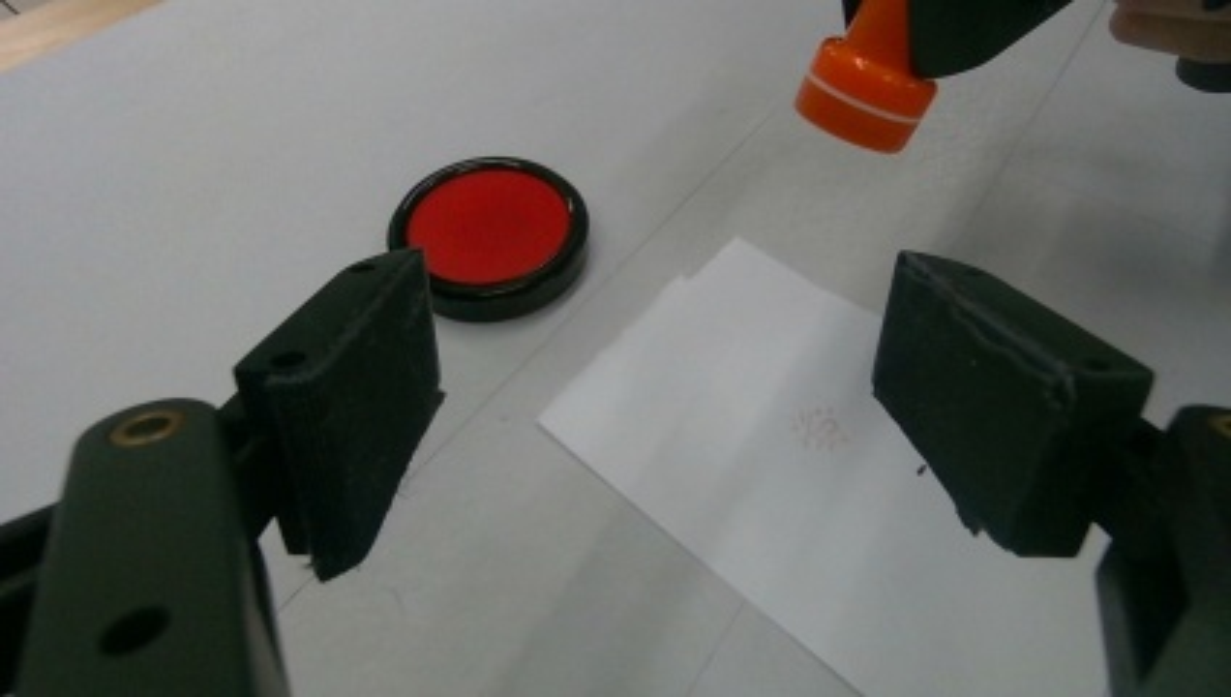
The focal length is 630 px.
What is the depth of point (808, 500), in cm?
17.5
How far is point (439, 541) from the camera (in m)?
0.168
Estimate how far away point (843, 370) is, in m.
0.199
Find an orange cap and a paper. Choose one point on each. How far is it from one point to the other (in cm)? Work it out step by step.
Orange cap: pixel (866, 100), depth ≈ 12.3 cm
Paper: pixel (721, 413), depth ≈ 19.0 cm
Difference across the image ≈ 7.0 cm
Depth difference = 19.0 - 12.3 = 6.7 cm
Straight-line distance = sqrt(difference across the image^2 + depth difference^2) = sqrt(7.0^2 + 6.7^2) = 9.7 cm
